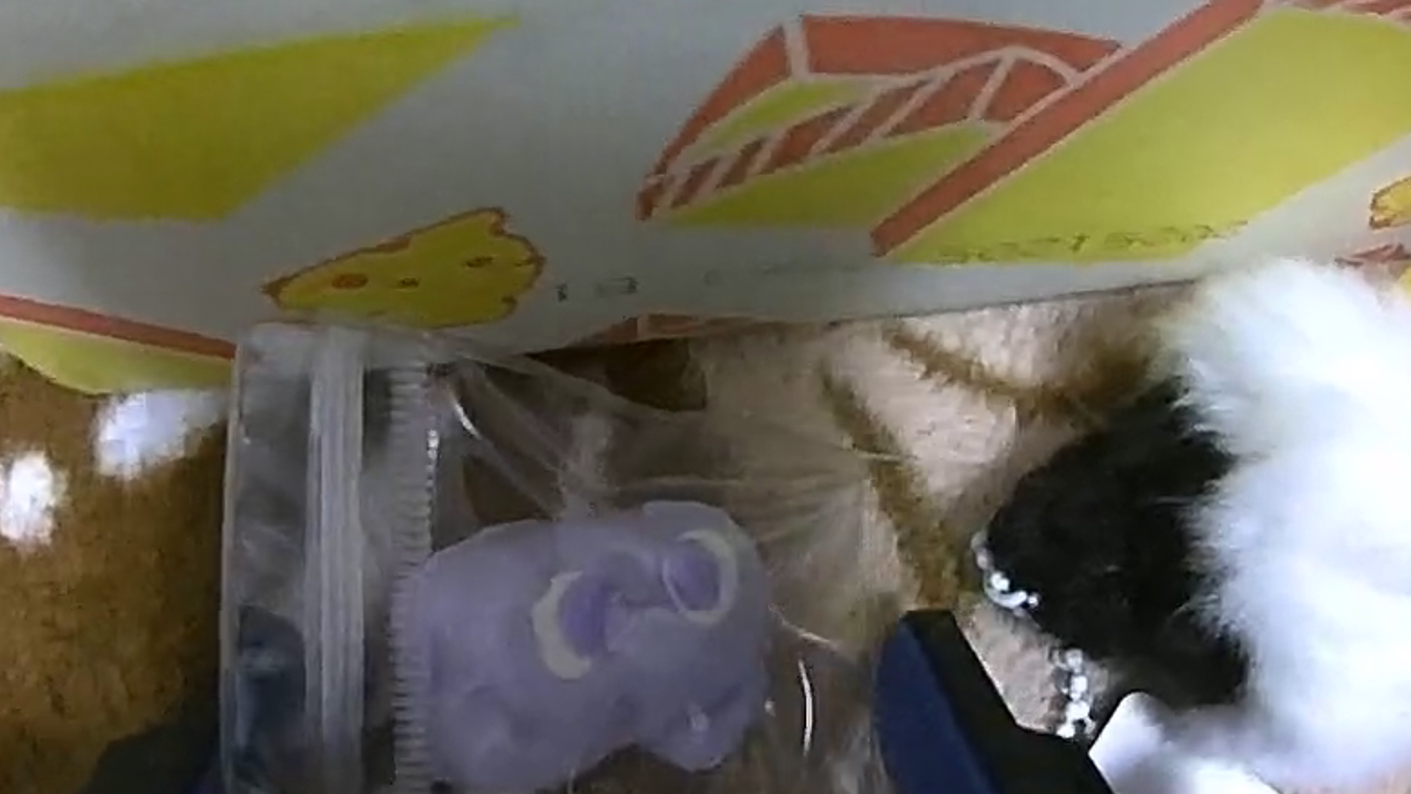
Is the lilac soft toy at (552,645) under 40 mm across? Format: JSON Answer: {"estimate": true}
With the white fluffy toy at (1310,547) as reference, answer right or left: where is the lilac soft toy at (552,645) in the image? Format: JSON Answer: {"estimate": "left"}
